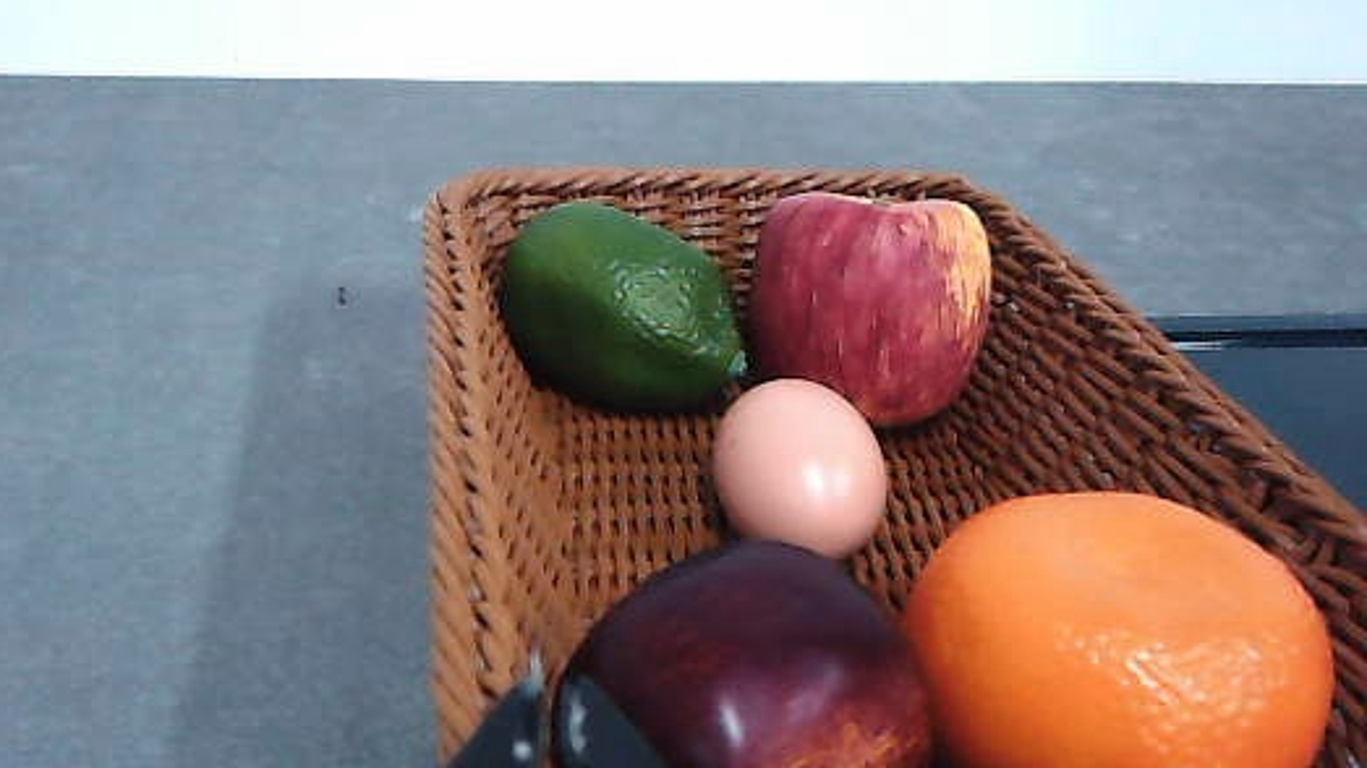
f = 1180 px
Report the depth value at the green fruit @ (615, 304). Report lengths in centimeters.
Around 34.8 centimeters.
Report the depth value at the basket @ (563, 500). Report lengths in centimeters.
Around 33.3 centimeters.
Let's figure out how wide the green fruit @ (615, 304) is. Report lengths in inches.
Maybe 2.8 inches.
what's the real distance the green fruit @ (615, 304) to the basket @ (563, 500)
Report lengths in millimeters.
Just about 61 millimeters.
